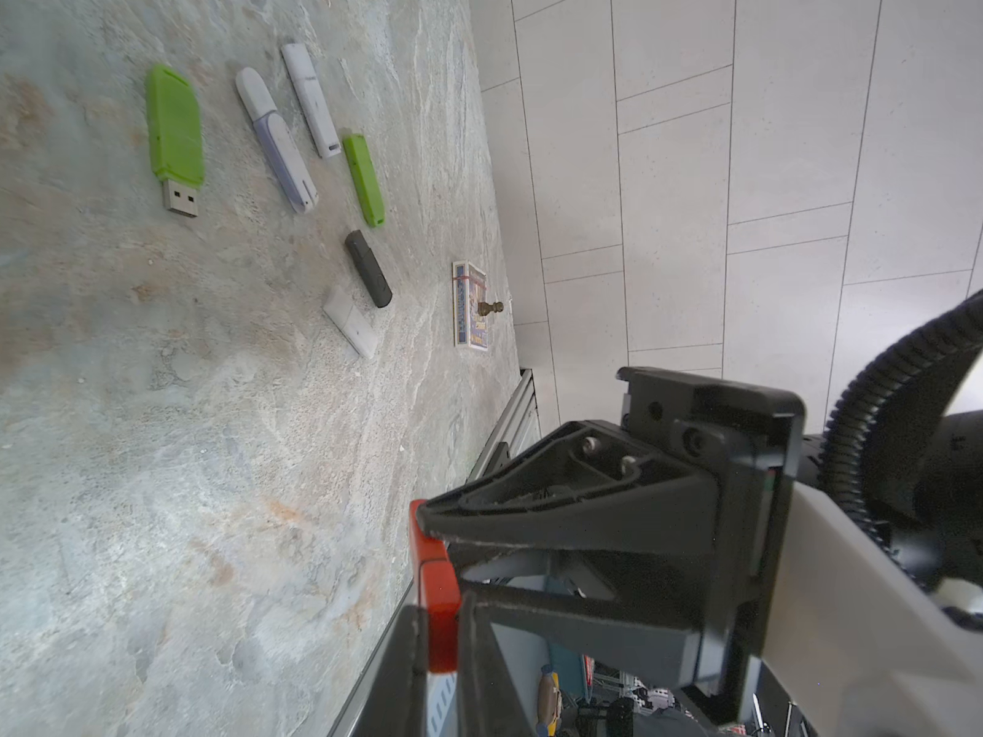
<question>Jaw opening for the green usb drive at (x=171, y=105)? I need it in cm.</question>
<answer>2.1 cm</answer>
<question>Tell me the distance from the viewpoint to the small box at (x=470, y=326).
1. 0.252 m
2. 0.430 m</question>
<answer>2. 0.430 m</answer>
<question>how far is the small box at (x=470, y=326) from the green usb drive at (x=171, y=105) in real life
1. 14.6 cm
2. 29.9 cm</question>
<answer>2. 29.9 cm</answer>
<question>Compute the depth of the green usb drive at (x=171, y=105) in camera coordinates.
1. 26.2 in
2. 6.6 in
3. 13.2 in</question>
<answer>2. 6.6 in</answer>
